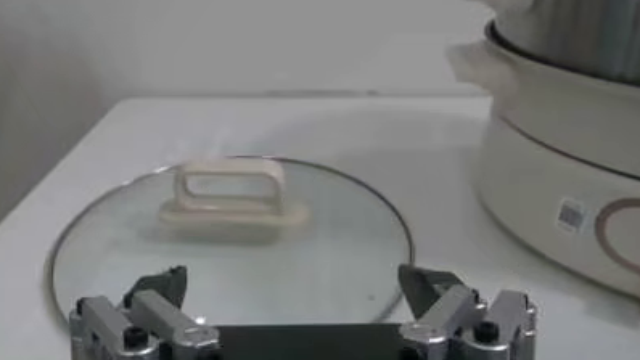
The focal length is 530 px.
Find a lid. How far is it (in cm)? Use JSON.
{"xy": [288, 240], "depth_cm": 42.5}
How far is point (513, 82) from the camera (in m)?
0.375
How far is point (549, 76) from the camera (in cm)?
33.9
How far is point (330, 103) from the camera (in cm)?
71.1
